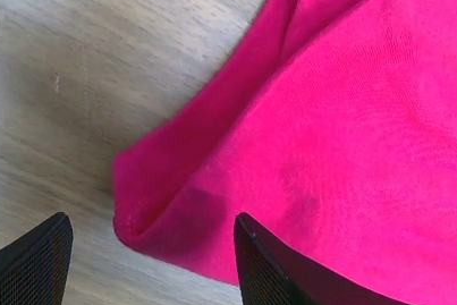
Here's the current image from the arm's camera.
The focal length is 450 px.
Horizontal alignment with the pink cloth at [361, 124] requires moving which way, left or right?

Right for the pink cloth at [361, 124].

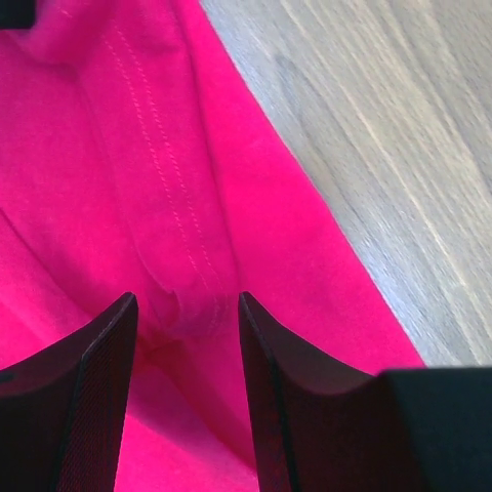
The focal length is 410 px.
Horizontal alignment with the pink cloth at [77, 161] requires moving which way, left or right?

Left for the pink cloth at [77, 161].

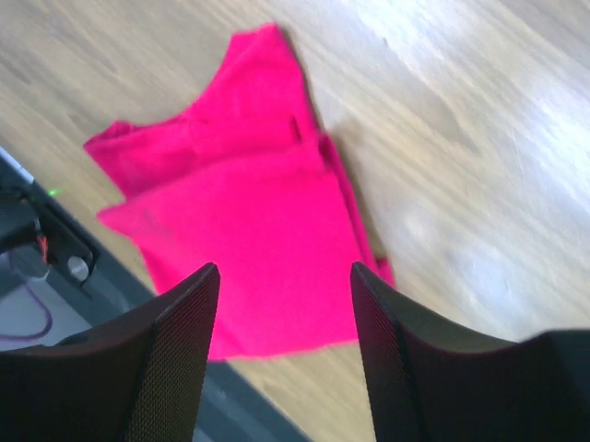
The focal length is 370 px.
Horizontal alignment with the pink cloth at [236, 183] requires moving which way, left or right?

Left for the pink cloth at [236, 183].

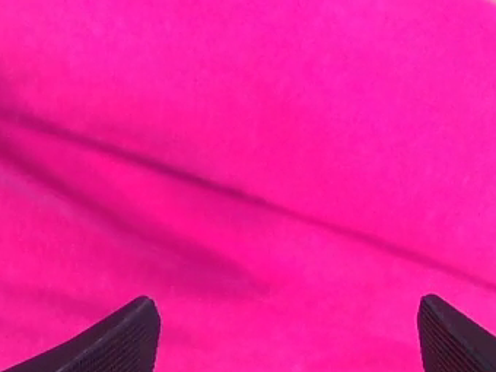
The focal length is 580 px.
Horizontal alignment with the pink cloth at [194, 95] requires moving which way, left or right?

Left for the pink cloth at [194, 95].

